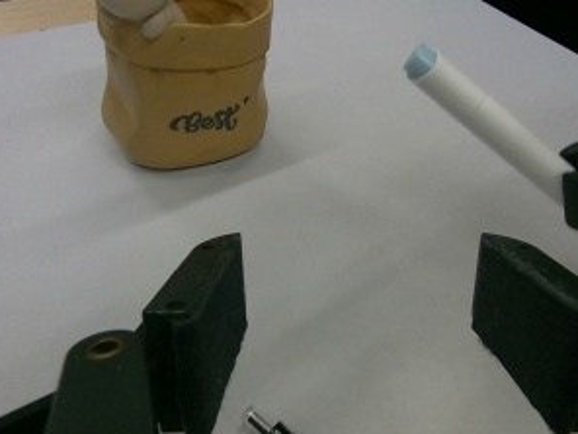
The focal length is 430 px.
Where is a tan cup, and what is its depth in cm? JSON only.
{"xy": [184, 102], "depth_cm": 19.1}
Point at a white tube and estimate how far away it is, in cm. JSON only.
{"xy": [434, 73], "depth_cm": 13.8}
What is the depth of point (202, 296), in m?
0.071
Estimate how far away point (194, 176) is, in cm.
22.6
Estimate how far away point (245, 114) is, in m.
0.214
